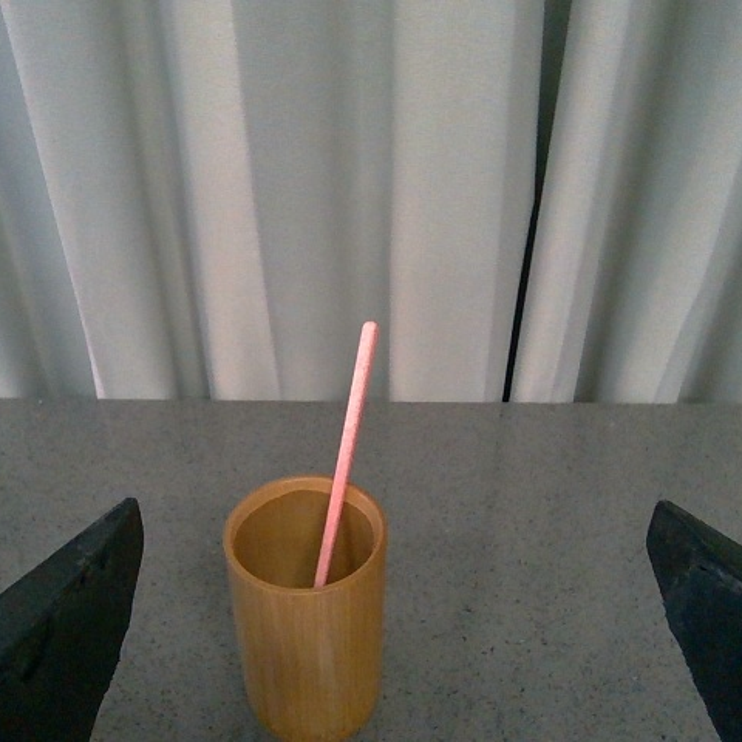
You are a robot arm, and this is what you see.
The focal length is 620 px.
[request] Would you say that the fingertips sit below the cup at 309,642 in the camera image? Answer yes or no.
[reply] no
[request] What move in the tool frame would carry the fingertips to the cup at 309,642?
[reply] 19 mm to the left, then 182 mm down, then 112 mm forward
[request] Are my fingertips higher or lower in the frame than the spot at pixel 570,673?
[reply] higher
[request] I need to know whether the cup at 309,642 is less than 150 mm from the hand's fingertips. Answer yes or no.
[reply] no
